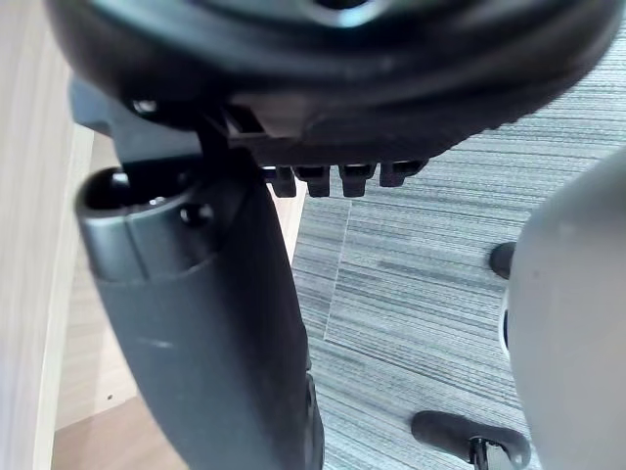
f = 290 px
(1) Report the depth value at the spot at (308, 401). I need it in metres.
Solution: The spot at (308, 401) sits about 0.093 m away.
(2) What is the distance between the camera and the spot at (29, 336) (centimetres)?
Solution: It's roughly 30.1 cm from the lens.
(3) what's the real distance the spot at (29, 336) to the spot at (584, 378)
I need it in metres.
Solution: They're about 0.450 m apart.
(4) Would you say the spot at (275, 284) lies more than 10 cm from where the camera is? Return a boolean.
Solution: false
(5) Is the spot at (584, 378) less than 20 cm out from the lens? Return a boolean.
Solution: true
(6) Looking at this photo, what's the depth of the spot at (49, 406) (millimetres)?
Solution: Roughly 300 mm.
